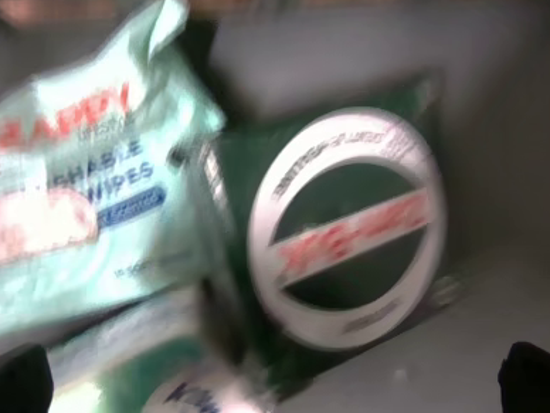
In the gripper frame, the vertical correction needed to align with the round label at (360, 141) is 4 centimetres up.
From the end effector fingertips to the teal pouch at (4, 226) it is 7 centimetres.
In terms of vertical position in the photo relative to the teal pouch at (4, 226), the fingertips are further down.
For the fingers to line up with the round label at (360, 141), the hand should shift 2 centimetres to the right.
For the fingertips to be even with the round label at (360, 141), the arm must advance 4 centimetres.
